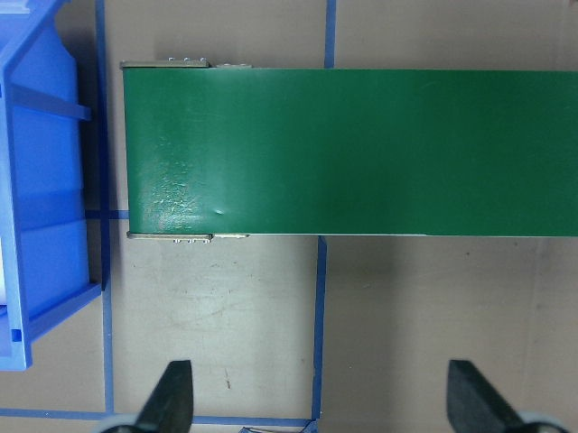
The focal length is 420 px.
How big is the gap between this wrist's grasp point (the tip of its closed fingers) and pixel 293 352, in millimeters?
320

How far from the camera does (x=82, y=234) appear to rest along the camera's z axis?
17.26 inches

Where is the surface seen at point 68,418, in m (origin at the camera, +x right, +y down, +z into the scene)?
(-0.258, 0.233, 0.477)

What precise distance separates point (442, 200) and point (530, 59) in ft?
0.62

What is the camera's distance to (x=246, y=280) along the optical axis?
456 mm

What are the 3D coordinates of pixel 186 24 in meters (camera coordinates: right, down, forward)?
(-0.108, -0.195, 0.425)

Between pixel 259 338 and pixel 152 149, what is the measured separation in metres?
0.23

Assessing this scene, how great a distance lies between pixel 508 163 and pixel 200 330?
355 mm

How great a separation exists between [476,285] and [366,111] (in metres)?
0.23

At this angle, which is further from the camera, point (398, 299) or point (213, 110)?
point (398, 299)

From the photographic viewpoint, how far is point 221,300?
459mm

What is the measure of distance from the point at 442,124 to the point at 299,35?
0.17m

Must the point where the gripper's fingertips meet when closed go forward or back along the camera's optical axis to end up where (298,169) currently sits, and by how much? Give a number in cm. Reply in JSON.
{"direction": "forward", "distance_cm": 22.1}

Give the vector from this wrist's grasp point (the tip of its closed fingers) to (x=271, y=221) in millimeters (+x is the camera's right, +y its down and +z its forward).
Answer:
(-32, -53, 227)

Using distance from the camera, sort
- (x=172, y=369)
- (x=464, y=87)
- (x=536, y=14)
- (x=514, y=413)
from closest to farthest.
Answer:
(x=514, y=413) < (x=172, y=369) < (x=464, y=87) < (x=536, y=14)

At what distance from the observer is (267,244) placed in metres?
0.45

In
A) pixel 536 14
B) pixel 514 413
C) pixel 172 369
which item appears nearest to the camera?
pixel 514 413

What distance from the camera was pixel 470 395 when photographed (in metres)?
0.13

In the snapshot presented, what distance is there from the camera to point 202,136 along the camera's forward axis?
1.238ft

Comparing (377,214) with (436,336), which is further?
(436,336)

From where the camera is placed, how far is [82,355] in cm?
46.8

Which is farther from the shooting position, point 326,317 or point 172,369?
point 326,317

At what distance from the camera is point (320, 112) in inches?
14.73

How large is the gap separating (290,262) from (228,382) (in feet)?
0.51

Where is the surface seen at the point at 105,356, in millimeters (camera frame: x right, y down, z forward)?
(-211, 159, 468)

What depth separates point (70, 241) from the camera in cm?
41.4

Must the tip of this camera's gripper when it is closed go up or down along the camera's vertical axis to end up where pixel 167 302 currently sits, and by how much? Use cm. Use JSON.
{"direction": "down", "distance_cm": 3.7}
